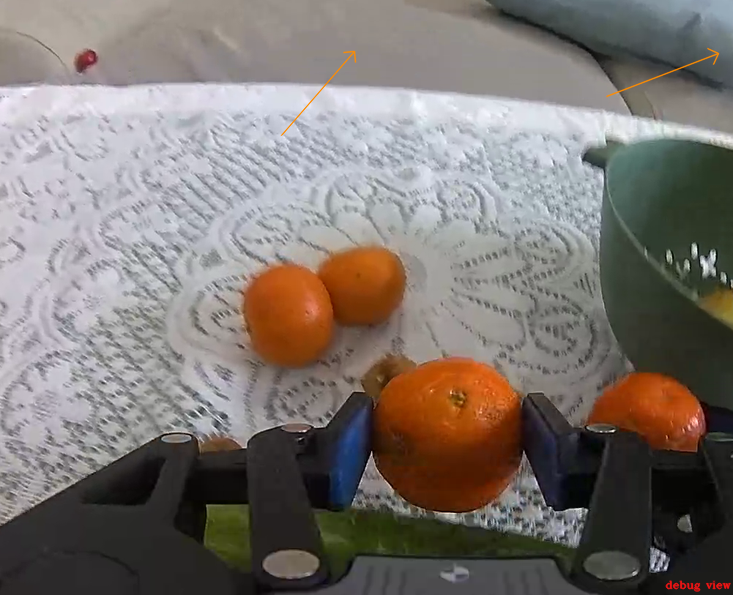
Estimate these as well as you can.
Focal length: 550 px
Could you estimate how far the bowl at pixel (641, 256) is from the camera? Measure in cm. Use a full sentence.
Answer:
The camera sees the bowl at pixel (641, 256) at a depth of 19.6 centimetres.
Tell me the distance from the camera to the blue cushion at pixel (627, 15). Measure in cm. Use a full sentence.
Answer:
The depth of the blue cushion at pixel (627, 15) is 60.9 centimetres.
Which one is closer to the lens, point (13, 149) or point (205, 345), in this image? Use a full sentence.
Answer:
Checking point (13, 149) against point (205, 345), the one with less depth is point (205, 345).
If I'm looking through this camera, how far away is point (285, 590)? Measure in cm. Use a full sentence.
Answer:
The distance from the camera to point (285, 590) is 6.0 centimetres.
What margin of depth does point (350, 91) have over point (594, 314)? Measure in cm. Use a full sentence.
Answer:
The depth gap between point (594, 314) and the farther point (350, 91) is 22.5 centimetres.
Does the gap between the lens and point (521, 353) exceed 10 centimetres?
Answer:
yes
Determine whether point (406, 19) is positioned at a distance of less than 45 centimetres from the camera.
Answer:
no
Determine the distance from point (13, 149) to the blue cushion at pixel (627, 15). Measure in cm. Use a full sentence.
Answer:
The actual distance between point (13, 149) and the blue cushion at pixel (627, 15) is close to 75.1 centimetres.
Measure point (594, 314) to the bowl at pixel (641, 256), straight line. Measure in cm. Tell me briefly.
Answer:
Straight-line distance, point (594, 314) to the bowl at pixel (641, 256): 9.6 centimetres.
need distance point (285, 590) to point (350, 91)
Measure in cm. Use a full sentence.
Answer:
Point (285, 590) and point (350, 91) sit about 50.9 centimetres from each other.
